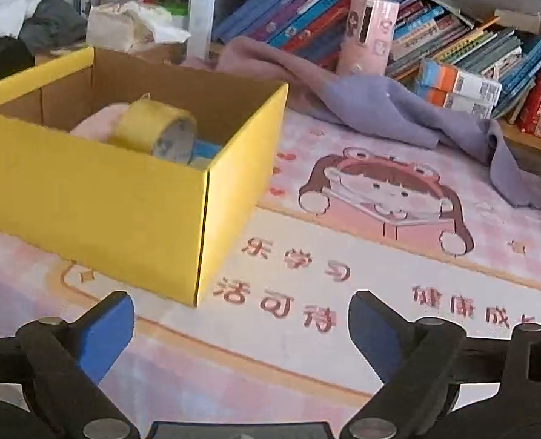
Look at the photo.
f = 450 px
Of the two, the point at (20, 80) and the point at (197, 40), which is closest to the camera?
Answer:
The point at (20, 80).
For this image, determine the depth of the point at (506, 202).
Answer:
576 mm.
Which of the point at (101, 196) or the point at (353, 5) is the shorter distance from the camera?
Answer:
The point at (101, 196).
